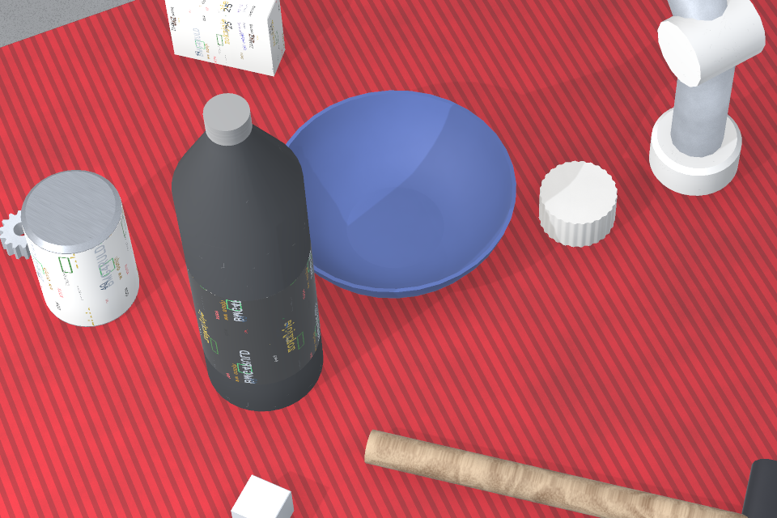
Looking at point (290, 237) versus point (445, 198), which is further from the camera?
point (445, 198)

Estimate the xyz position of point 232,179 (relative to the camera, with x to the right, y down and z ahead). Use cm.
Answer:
(-10.0, -5.1, 142.0)

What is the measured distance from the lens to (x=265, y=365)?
1580mm

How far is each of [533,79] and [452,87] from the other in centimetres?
6.7

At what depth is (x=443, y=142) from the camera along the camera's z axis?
173.3 cm

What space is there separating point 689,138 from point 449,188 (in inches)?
7.50

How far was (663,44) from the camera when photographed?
162.3 cm

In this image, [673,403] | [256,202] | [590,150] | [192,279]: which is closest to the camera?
[256,202]

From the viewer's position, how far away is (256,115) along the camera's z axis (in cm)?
178.6

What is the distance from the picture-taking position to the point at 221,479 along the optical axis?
1606mm

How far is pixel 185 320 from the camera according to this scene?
168.2cm

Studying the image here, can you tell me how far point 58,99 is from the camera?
180.1 cm

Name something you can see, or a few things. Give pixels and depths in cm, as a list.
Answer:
- cap (577, 203): 169.0 cm
- can (81, 248): 159.1 cm

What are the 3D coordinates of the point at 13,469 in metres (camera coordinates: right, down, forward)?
(-0.275, 0.154, 1.616)

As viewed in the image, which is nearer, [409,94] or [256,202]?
[256,202]

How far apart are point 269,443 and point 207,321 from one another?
121 mm

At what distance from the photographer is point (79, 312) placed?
165.8 centimetres

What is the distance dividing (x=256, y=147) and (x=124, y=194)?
13.80 inches
